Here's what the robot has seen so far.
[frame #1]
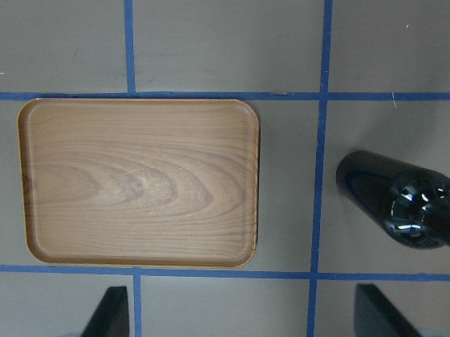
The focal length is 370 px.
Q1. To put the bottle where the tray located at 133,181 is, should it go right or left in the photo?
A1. Left

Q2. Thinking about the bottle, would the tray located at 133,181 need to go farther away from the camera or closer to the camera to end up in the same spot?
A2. Closer

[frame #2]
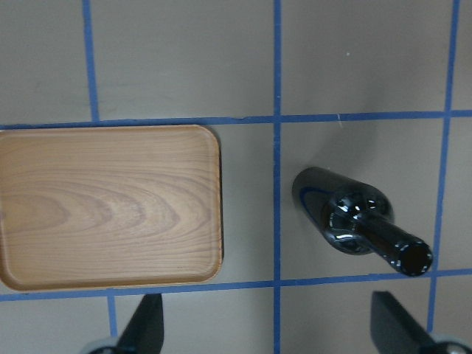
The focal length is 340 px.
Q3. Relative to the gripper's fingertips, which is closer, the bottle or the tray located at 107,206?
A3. The bottle

